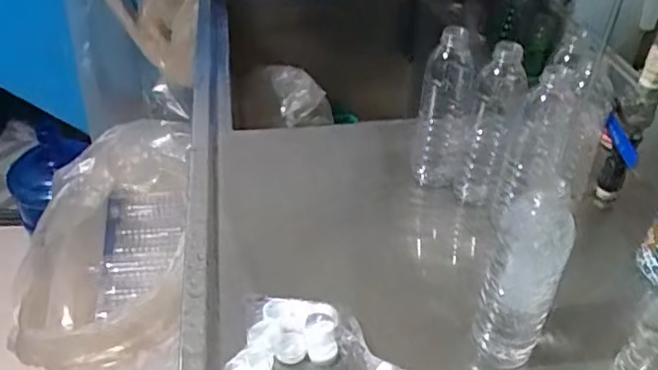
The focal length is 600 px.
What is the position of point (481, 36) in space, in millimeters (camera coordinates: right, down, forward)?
(305, -297, 1202)

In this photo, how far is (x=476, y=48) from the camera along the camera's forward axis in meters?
1.200

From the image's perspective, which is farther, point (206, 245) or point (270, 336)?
point (206, 245)

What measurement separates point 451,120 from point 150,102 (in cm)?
127.1

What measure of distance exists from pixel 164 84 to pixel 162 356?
864 millimetres

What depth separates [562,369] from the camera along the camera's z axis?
23.00 inches

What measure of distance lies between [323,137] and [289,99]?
30.7 cm

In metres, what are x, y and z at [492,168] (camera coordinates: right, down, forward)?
(0.208, -0.021, 0.765)

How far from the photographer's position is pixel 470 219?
796mm

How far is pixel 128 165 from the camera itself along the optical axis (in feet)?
4.171

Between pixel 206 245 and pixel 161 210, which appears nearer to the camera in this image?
pixel 206 245

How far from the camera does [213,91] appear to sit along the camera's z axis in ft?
4.136

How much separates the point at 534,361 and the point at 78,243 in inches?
41.13

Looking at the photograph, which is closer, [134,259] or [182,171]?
[182,171]

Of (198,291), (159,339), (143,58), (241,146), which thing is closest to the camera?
(198,291)

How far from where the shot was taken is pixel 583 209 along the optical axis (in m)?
0.785

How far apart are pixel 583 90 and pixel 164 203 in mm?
1107

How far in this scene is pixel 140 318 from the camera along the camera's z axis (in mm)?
1059

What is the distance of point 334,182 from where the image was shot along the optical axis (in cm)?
102.3

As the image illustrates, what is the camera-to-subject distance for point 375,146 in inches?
38.86

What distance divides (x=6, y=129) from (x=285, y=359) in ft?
6.971

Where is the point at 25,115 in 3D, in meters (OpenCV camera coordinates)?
(-1.085, -0.250, 2.135)

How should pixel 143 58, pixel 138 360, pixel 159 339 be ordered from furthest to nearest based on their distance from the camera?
pixel 143 58 > pixel 159 339 > pixel 138 360
